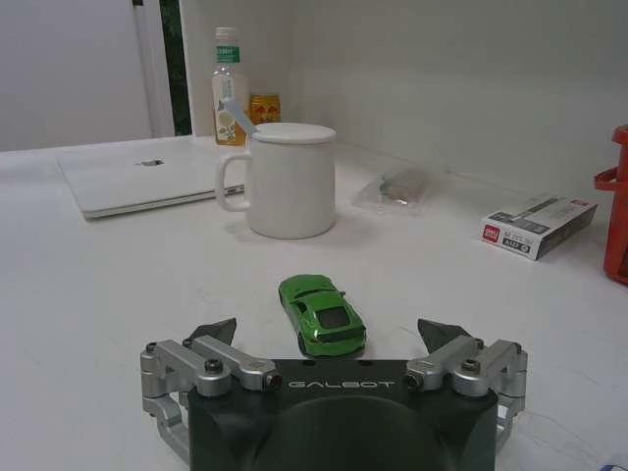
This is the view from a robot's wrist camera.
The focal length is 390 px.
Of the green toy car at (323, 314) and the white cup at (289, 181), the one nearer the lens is the green toy car.
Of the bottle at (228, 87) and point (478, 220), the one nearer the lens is point (478, 220).
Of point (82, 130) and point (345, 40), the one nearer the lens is point (345, 40).
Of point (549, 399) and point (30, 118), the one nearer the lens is point (549, 399).
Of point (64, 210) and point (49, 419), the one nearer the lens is point (49, 419).
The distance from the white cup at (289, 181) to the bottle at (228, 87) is 43 centimetres.
